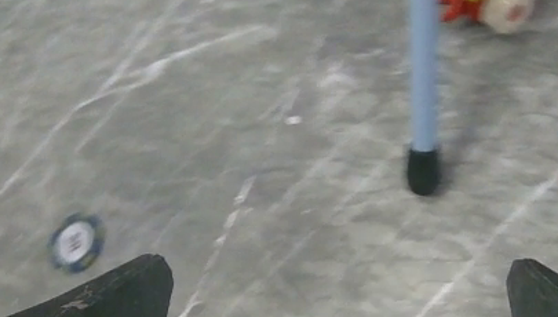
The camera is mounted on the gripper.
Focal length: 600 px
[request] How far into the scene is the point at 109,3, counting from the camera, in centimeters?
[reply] 48.5 cm.
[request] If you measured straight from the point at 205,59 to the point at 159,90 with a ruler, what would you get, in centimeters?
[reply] 3.9 cm.
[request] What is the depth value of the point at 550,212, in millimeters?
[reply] 282 mm.
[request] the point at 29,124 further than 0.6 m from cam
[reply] Nope.
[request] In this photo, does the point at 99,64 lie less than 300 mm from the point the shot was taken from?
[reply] Nope.
